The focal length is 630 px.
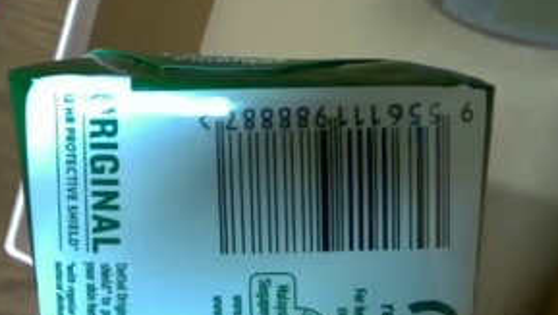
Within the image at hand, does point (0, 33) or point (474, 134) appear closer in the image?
point (474, 134)

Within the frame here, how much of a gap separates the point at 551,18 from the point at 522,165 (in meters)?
0.074

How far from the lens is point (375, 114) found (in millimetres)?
66

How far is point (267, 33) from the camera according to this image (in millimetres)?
292

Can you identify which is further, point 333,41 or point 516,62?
point 333,41

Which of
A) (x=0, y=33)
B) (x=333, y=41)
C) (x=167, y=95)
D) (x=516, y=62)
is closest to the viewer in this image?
(x=167, y=95)

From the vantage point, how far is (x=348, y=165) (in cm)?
6.7

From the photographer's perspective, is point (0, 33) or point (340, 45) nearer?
point (340, 45)

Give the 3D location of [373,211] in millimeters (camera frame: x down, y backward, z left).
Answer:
(6, -68, -10)

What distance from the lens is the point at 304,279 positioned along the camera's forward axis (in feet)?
0.229

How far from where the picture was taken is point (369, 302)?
0.070 meters

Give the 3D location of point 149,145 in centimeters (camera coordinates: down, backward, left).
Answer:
(-0.1, -6.7, 1.4)

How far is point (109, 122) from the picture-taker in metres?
0.066

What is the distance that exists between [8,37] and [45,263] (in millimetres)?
301

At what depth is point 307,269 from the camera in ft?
0.228

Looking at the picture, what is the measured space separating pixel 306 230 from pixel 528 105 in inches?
8.68

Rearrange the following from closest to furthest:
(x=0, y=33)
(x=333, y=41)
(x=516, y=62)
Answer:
(x=516, y=62) < (x=333, y=41) < (x=0, y=33)

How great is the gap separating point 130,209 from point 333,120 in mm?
24

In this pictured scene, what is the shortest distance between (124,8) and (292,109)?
0.580 ft

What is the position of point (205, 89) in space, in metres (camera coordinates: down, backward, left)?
(-0.007, -0.066, 0.008)

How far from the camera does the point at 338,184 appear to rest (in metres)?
0.068

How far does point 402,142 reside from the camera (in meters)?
0.067
